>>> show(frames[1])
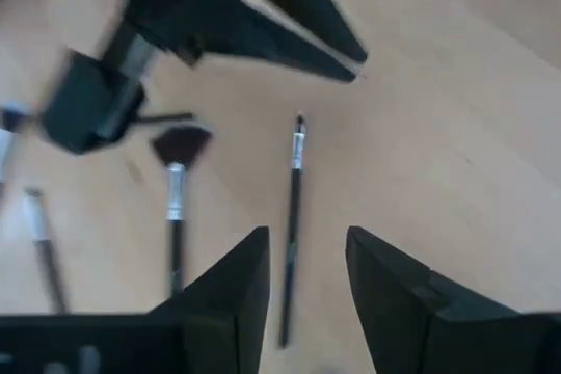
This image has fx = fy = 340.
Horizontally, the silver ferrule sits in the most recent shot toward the left.
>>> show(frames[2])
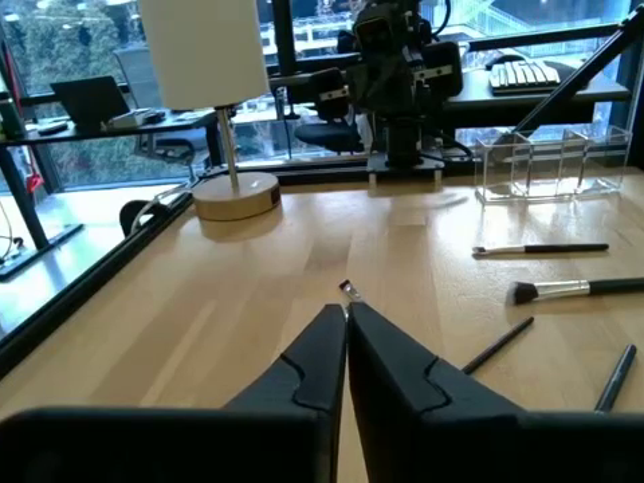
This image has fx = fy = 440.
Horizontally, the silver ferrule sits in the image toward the right.
